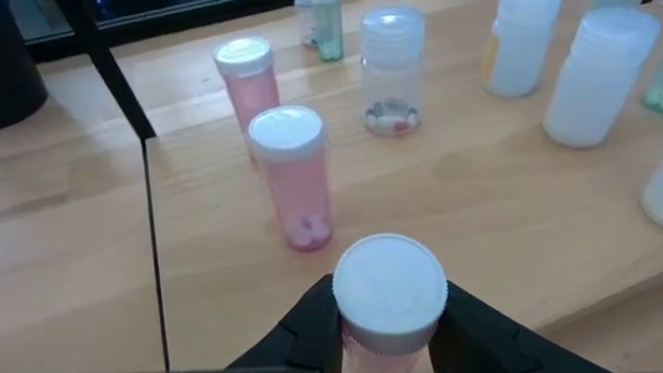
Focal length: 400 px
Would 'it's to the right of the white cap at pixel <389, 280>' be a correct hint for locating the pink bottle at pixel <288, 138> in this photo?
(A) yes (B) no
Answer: B
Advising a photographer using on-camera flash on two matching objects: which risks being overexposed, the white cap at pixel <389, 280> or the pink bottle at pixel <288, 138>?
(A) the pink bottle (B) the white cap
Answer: B
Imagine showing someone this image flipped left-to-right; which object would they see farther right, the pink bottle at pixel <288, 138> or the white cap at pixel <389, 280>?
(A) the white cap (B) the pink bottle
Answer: B
